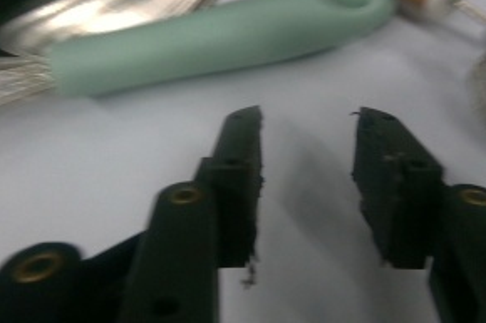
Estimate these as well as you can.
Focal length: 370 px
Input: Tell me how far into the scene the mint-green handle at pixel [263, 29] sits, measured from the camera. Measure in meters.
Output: 0.132m
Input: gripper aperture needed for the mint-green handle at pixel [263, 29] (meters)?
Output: 0.023m
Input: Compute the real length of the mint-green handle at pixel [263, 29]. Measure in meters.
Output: 0.131m
